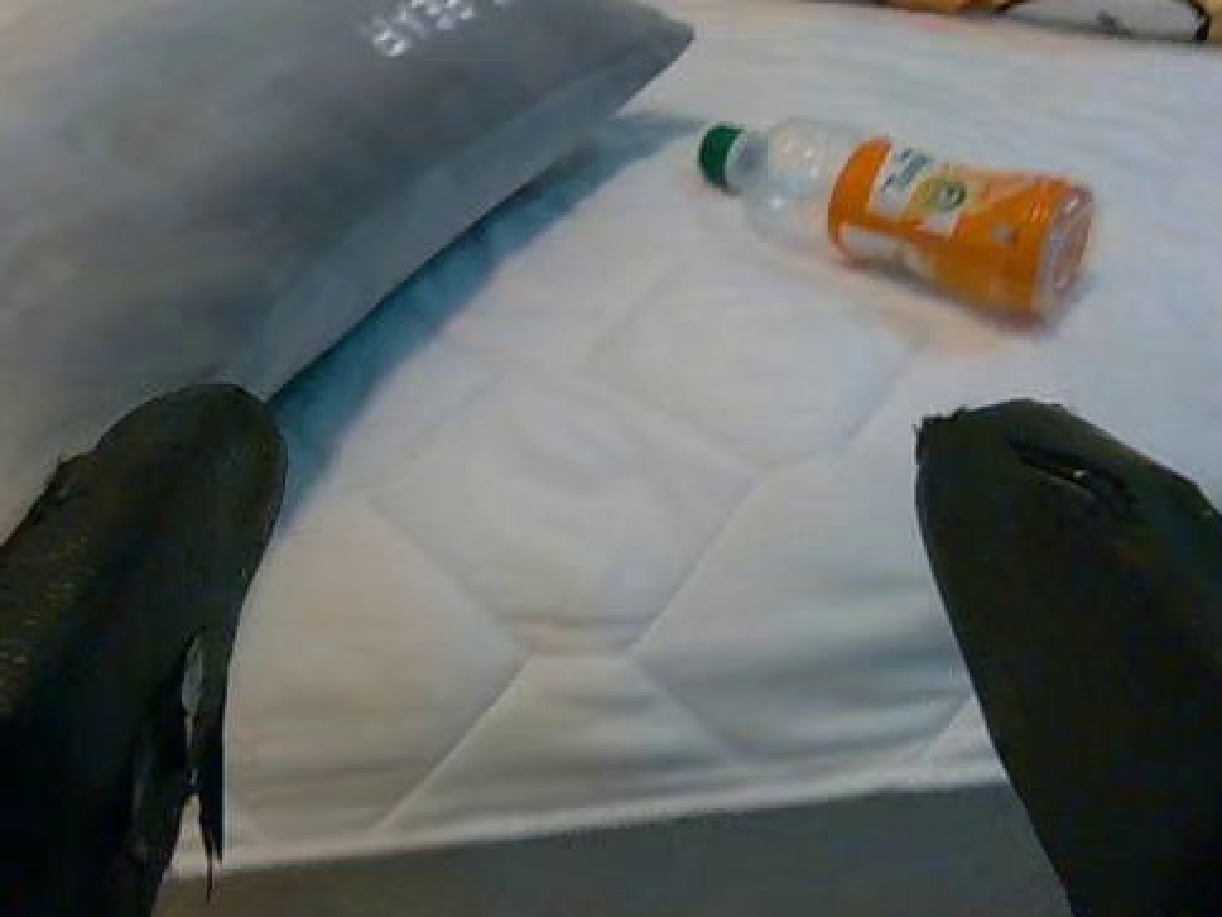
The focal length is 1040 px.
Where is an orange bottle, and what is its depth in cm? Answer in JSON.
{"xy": [1001, 238], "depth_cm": 40.1}
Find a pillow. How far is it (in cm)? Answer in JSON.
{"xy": [183, 175], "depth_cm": 36.0}
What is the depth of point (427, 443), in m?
0.425
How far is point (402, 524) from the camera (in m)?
0.402
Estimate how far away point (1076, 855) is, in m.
0.077
